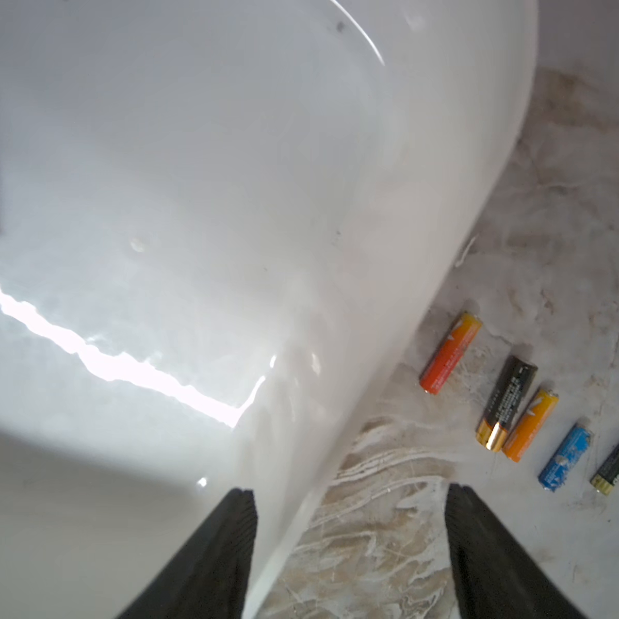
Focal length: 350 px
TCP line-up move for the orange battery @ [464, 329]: right: 5.4 cm, up: 0.2 cm
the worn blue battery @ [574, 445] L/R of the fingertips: right
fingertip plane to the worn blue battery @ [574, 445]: 9.2 cm
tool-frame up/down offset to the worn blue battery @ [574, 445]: down: 7.6 cm
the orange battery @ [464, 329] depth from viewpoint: 17.1 cm
